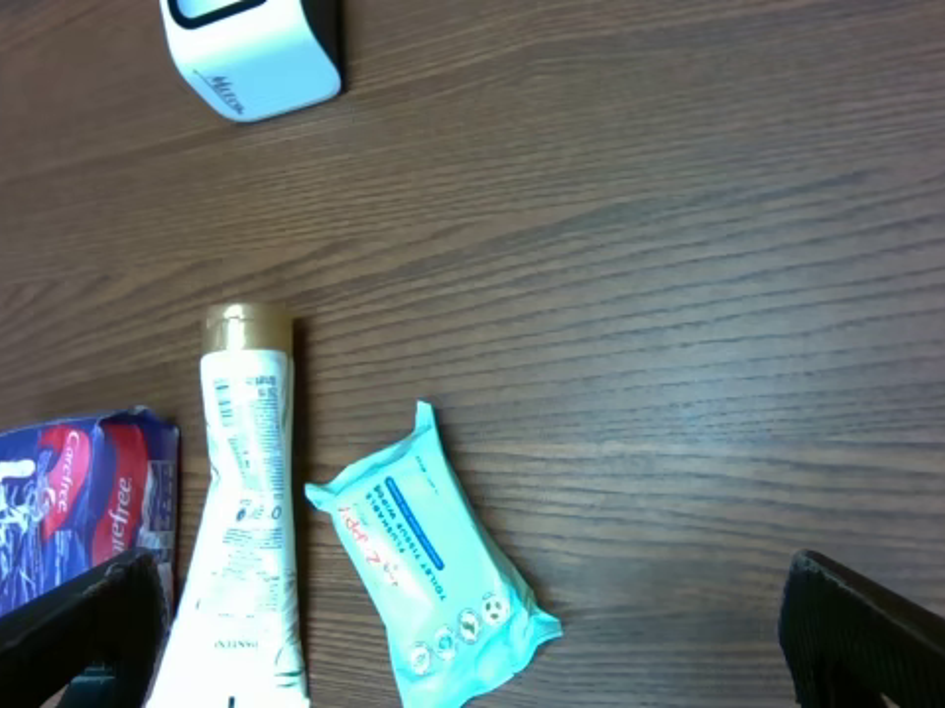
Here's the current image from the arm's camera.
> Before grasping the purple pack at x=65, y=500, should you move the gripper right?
No.
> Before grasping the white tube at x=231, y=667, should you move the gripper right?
No.
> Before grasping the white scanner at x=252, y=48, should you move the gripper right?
No.
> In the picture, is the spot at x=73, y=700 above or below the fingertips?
Below.
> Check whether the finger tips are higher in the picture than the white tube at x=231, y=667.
Yes.
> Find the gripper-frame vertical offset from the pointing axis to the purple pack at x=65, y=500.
Down: 13.3 cm.
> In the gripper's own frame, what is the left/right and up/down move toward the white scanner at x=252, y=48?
Left: 12.2 cm / up: 7.8 cm.
